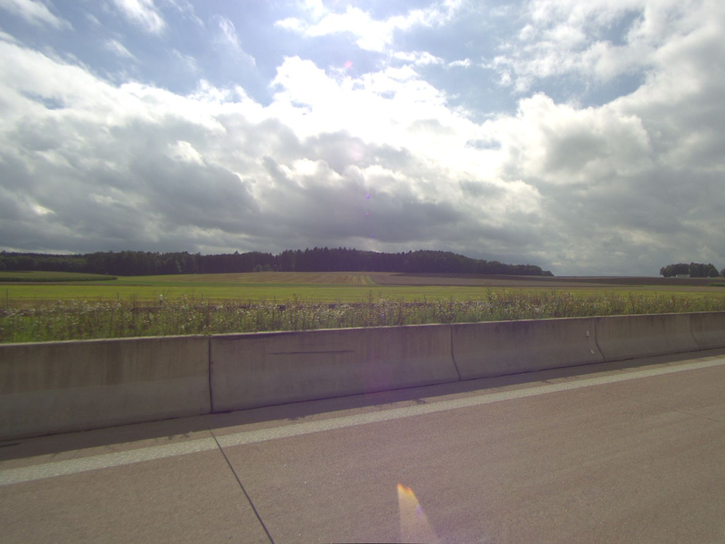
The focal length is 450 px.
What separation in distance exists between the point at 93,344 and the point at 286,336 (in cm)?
202

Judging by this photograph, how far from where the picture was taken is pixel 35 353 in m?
4.35

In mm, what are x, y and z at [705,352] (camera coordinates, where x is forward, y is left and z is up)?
(8901, -7046, -1589)

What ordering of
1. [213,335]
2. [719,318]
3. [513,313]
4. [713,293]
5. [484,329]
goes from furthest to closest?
[713,293] → [719,318] → [513,313] → [484,329] → [213,335]

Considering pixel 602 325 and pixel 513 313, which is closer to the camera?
pixel 513 313

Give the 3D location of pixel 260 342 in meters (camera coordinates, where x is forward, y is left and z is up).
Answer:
(5.41, 1.23, -0.81)

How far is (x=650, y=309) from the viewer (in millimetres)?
9546

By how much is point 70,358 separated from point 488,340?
18.3ft

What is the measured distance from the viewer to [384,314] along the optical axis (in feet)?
21.8

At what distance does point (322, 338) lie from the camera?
579 cm

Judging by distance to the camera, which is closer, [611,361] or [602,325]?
[611,361]

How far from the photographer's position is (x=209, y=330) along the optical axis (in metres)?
5.38

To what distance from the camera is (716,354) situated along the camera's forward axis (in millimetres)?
8703

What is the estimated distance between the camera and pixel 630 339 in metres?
8.91

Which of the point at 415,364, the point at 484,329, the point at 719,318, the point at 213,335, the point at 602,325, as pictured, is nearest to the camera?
the point at 213,335

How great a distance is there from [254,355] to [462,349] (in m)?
3.23

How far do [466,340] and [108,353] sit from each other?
481cm

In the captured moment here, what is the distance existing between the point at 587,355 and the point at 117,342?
24.7ft

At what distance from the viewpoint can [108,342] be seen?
15.3ft

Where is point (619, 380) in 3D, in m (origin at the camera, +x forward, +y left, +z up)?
(6.48, -3.82, -1.54)

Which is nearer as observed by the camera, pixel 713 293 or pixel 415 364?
pixel 415 364

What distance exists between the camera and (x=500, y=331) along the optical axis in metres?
7.27

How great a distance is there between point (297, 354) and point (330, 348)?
451 mm
